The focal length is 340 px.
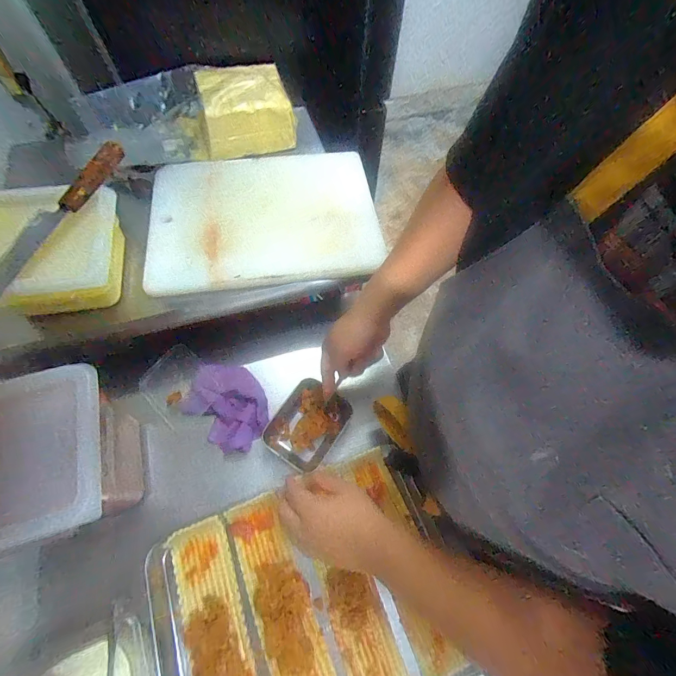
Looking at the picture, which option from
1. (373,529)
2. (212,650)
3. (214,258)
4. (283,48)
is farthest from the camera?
(283,48)

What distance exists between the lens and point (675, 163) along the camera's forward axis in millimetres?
158

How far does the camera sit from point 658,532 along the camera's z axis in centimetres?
16.4

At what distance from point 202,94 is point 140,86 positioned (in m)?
0.129

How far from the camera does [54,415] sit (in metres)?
0.414

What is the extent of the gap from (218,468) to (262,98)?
676 mm

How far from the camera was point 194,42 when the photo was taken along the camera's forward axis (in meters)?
0.597

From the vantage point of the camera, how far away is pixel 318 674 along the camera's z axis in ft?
1.467

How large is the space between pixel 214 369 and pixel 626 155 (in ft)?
1.886

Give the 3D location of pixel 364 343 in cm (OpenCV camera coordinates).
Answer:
(3.8, 0.8, 49.9)

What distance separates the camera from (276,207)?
2.095 feet

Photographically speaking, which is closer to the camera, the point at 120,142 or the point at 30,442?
the point at 30,442

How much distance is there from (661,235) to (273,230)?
54.4 centimetres

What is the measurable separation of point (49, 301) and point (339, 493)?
46.2 centimetres

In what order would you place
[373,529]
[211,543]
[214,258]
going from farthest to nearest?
[214,258] > [211,543] > [373,529]

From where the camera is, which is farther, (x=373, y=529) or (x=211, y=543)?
(x=211, y=543)

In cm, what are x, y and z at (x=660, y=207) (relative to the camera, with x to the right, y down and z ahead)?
(15.6, -6.3, 16.7)

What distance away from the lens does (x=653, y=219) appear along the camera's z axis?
170mm

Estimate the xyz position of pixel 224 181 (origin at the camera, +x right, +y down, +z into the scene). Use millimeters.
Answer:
(-215, -297, 654)

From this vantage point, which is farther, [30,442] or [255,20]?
[255,20]

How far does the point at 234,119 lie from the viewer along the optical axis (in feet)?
2.089

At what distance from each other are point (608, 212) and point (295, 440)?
1.523ft

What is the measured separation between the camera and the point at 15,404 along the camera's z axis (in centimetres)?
41.1
